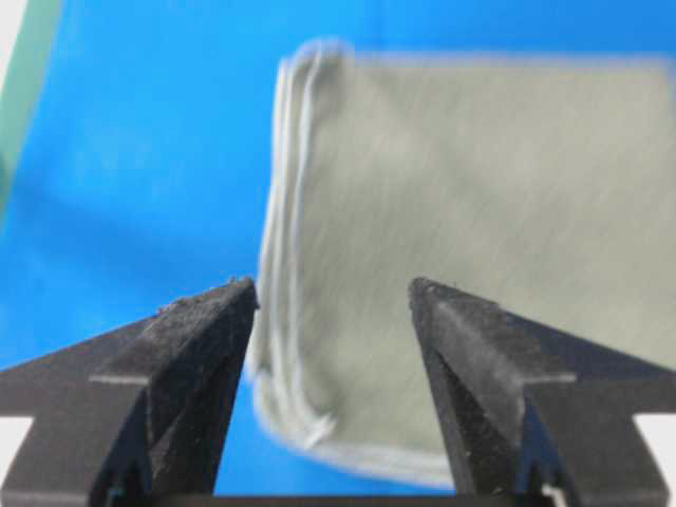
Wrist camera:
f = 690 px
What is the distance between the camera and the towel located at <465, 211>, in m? Maybe 0.399 metres.
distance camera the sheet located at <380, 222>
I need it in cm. Estimated at 39.6 centimetres.
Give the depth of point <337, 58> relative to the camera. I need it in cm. I'd estimate 43.5 centimetres.
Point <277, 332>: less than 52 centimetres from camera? yes
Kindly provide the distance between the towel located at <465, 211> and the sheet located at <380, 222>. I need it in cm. 5.0 centimetres
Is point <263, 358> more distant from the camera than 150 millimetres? yes
